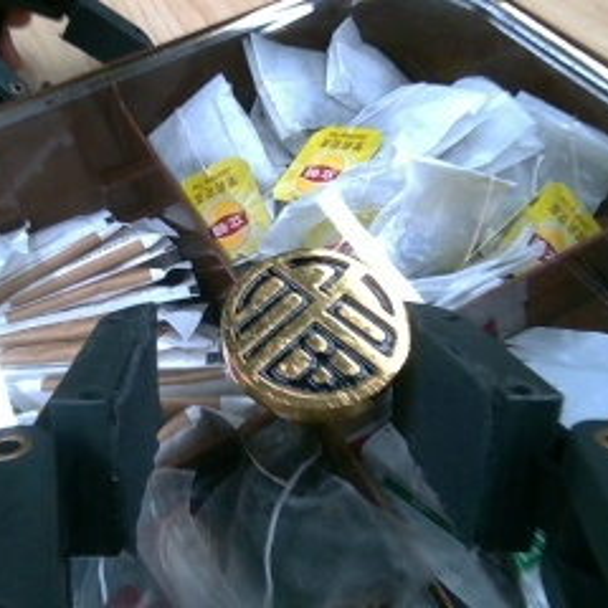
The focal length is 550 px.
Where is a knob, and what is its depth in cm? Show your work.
Location: (315, 333)
Endpoints: (221, 335), (409, 335)
Span in pixels = 409 − 221 = 188 px
True span ≈ 3.1 cm
Distance = focal length × true span ÷ span in pixels = 550 × 3.1 ÷ 188 = 9.1 cm
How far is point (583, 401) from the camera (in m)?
0.13
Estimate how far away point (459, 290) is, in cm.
13.4
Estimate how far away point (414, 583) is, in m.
0.10
